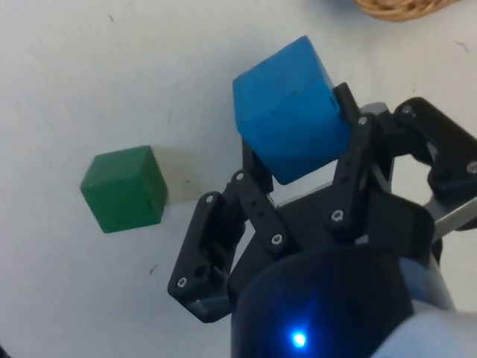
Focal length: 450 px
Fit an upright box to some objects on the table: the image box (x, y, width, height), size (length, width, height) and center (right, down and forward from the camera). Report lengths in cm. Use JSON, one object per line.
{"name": "green cube", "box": [80, 146, 88, 87], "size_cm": [5.0, 4.9, 5.1], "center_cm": [-9.1, 0.6, 38.0]}

